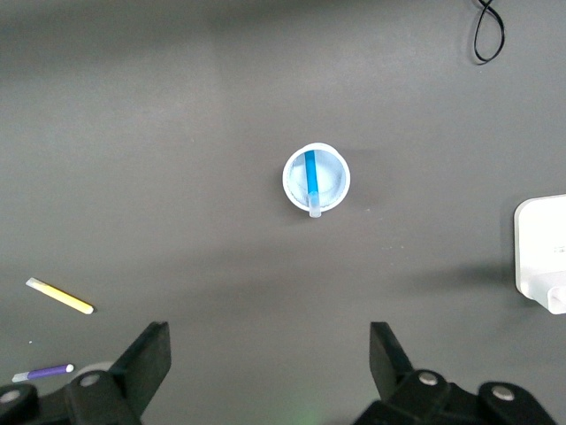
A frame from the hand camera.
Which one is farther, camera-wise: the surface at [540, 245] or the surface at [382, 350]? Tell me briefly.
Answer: The surface at [540, 245].
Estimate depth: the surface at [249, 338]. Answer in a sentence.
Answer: The camera is 643 mm from the surface at [249, 338].
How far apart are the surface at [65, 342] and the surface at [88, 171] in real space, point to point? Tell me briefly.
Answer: ~361 mm
